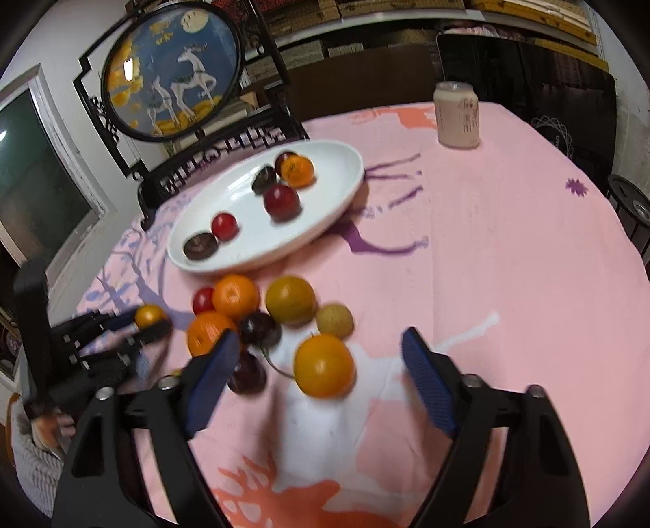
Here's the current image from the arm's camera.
Q1. Check: the black stand at (170, 77) nearer than 20 cm to camera? Return a boolean.
A1. false

Q2. Could you estimate how far point (305, 468) is from the camera?
A2. approximately 11.2 cm

Q3. At which pixel can you see the drink can, and how far away, in cm?
A3. (457, 115), 24.7 cm

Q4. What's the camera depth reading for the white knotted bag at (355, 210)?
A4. I can't spot any white knotted bag.

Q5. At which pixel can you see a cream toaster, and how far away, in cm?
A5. I can't tell, because I don't see any cream toaster.

